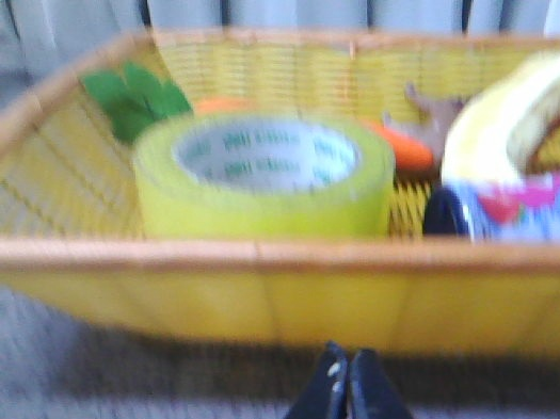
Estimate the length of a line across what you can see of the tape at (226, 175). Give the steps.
Physical size: about 10.4 cm
Opposite edges: (137, 175), (393, 175)
Size in the image = 393 - 137 = 256 px
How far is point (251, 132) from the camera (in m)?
0.263
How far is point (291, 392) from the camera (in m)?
0.198
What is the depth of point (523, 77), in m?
0.308
